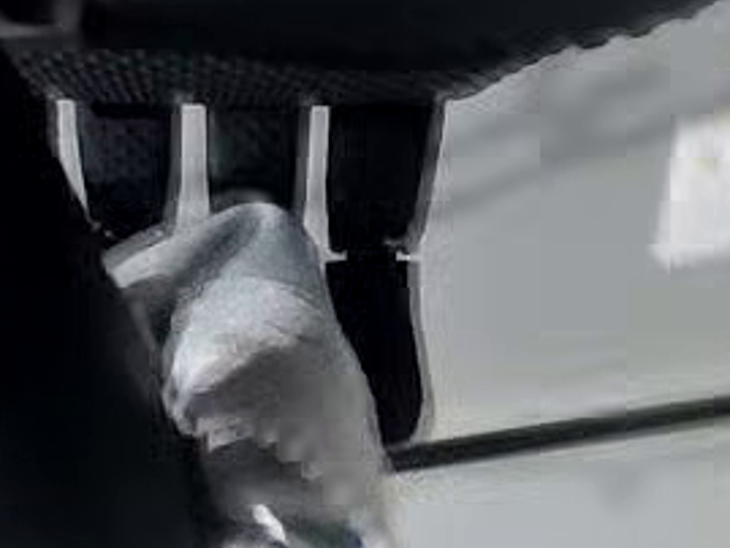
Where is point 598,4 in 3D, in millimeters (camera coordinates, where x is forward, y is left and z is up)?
(74, -18, 22)

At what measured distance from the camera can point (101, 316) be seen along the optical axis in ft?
0.190

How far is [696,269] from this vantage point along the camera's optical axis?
0.803 m

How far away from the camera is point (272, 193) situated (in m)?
0.138

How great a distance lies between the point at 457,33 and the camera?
7.3 centimetres

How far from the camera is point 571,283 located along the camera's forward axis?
79.1cm

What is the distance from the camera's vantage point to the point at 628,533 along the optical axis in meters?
0.789

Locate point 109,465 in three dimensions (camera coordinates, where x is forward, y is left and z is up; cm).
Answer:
(6.2, 2.0, -1.5)

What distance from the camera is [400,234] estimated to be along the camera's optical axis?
6.17 inches

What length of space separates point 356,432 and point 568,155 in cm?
65.3

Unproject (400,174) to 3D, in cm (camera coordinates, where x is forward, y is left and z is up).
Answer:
(14.2, -0.5, 1.6)

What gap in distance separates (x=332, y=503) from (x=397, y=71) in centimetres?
4.6

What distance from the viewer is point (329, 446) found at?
8.9 centimetres

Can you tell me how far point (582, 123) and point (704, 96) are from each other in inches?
3.55

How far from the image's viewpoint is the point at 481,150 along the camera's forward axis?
70.0 centimetres
